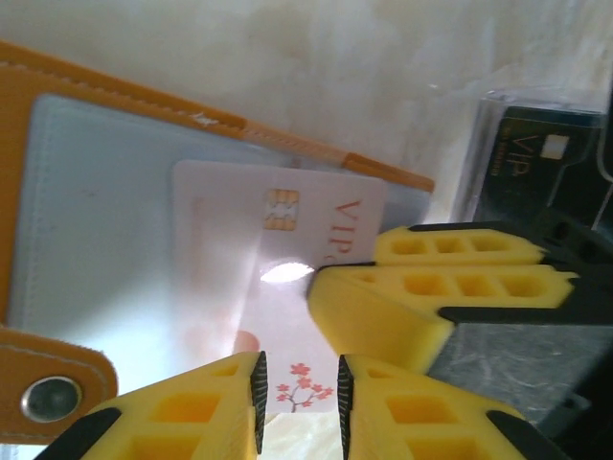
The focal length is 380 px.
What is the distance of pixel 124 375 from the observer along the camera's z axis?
3.93 inches

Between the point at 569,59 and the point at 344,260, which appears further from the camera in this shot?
the point at 569,59

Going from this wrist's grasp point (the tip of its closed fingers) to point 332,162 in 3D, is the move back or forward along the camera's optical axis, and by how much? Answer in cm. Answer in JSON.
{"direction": "forward", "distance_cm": 3.8}

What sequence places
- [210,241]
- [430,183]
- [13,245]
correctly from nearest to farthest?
[13,245]
[210,241]
[430,183]

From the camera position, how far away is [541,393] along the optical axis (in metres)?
0.09

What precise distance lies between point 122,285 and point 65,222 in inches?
0.79

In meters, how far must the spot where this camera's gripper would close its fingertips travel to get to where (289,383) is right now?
0.04

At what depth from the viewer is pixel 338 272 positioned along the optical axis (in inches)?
4.12

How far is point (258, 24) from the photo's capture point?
9.5cm

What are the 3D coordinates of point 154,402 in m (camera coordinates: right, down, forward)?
(-0.026, 0.030, 0.066)

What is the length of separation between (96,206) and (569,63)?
0.28 m

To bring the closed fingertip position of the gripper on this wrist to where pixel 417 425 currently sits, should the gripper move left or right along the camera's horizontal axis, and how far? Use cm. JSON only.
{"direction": "right", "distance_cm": 1.8}

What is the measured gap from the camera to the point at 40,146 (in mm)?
71

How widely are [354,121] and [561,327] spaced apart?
8.7 cm

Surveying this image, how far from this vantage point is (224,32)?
91 mm

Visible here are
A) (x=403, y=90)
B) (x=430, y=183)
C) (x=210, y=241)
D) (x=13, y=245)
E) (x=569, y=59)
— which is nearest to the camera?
(x=13, y=245)

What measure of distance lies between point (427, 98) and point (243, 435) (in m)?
0.14

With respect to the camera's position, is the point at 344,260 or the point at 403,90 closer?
the point at 344,260

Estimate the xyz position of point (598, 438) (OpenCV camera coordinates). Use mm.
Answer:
(75, 51, 94)

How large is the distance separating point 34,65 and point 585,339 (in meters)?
0.12

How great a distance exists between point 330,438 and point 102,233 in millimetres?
196

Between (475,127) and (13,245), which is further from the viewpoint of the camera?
(475,127)

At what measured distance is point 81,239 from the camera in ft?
0.27

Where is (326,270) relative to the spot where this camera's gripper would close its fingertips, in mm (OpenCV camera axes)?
(6, -24, 13)

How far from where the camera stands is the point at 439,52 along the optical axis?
0.15 metres

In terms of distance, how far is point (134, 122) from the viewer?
0.263 ft

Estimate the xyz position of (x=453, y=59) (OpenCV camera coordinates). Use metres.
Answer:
(0.063, -0.072, 0.154)
